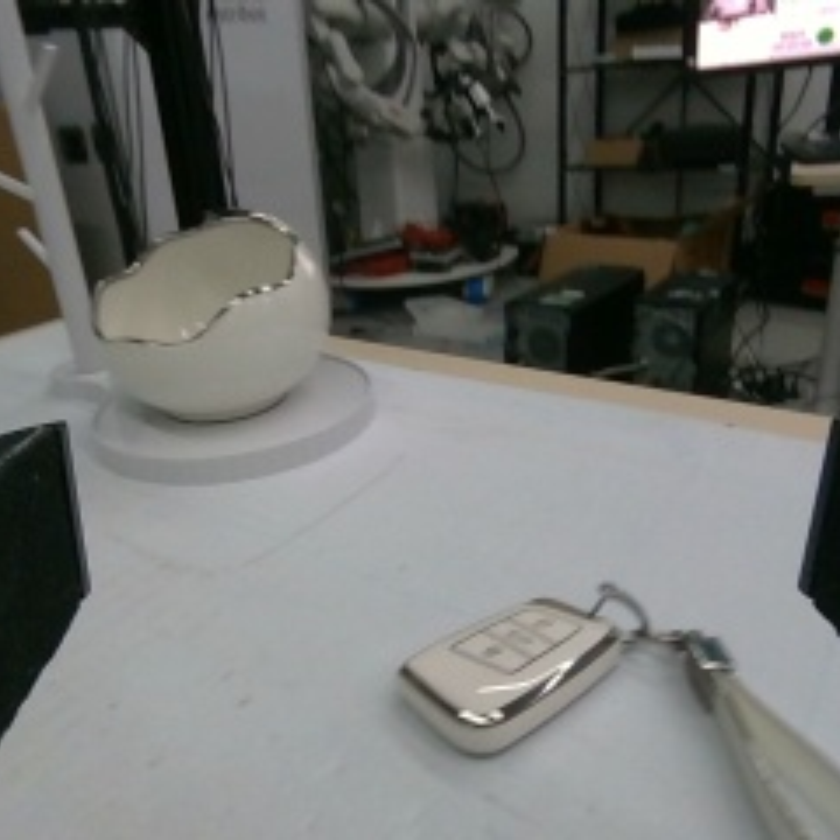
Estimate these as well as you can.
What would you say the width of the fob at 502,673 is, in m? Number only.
0.035
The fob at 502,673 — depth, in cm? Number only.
22.6
